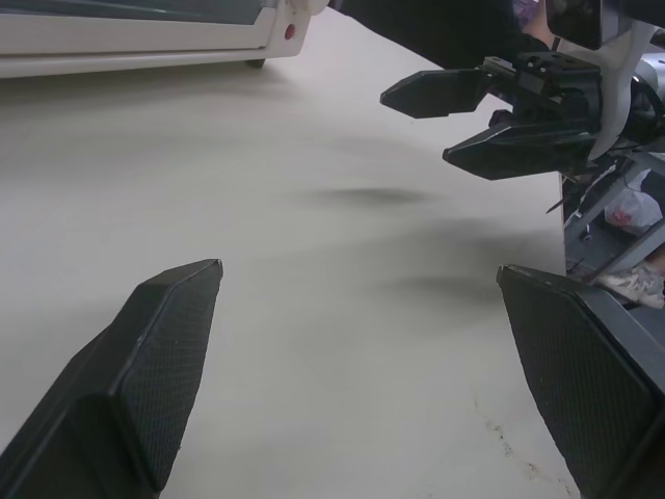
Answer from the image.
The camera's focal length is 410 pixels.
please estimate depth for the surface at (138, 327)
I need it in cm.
6.5 cm.
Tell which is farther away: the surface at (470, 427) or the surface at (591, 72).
The surface at (591, 72).
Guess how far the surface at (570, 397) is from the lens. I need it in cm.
7.1 cm.
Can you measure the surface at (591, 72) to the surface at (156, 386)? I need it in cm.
26.3 cm.
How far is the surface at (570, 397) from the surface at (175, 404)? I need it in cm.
7.0 cm.
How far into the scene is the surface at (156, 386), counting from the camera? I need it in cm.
6.5 cm.
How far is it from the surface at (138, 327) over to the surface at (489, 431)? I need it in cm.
15.4 cm.
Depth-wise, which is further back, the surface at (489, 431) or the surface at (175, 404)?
The surface at (489, 431).
